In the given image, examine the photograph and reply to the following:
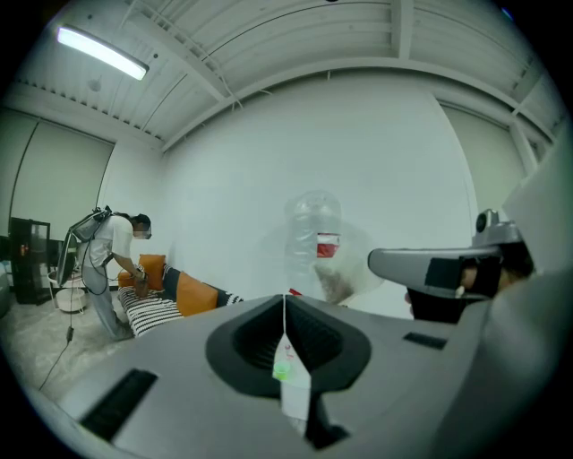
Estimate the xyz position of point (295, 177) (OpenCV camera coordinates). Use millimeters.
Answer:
(61, -372, 915)

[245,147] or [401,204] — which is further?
[245,147]

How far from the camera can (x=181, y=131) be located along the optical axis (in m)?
1.539

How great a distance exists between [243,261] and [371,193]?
100.3 cm

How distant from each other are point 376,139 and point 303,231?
0.844 m

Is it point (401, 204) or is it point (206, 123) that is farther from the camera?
point (206, 123)

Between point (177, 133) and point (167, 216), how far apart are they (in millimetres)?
1404

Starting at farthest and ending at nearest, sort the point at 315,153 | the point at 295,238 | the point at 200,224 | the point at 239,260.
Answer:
the point at 200,224
the point at 239,260
the point at 315,153
the point at 295,238

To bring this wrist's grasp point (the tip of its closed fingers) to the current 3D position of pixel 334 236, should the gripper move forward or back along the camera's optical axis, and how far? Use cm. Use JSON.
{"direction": "forward", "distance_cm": 43.0}

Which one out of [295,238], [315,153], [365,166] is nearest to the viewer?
[295,238]

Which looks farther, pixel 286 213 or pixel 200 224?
pixel 200 224

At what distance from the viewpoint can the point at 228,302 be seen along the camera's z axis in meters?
0.929

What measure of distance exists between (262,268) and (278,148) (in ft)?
3.102

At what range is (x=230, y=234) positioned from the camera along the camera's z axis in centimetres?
108.1

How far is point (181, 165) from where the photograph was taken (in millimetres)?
1648

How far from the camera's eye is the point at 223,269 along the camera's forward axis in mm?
1075

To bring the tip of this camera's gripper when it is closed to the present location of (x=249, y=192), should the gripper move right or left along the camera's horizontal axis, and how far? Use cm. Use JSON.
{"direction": "left", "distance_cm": 30.8}

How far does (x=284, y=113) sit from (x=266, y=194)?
833 millimetres

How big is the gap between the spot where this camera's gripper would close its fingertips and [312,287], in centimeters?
46.2

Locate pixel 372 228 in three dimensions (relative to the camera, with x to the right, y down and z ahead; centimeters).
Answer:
(49.0, -0.9, 69.7)

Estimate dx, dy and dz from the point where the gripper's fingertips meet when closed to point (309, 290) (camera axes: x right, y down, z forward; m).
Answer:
(0.087, 0.197, 0.418)

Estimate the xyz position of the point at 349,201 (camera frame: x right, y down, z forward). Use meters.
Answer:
(0.382, -0.172, 0.761)

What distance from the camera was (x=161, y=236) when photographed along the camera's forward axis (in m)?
1.648

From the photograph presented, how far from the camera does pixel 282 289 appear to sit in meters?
0.861

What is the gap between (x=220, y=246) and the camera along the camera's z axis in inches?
43.74

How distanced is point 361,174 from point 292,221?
0.566 meters

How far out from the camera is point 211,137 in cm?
141.6
